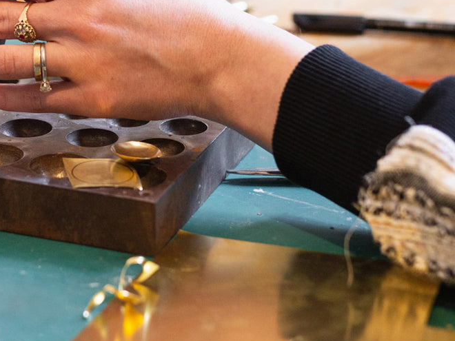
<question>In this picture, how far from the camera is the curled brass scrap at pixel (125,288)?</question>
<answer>~606 millimetres.</answer>
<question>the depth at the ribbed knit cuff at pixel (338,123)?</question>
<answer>~637 millimetres.</answer>
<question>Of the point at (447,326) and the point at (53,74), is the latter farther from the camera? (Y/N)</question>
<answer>Y.</answer>
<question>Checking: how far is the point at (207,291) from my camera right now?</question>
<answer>~602 millimetres.</answer>
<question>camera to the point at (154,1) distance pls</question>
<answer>~665 millimetres.</answer>
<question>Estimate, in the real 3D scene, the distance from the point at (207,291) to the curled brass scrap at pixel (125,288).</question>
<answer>~34 millimetres.</answer>
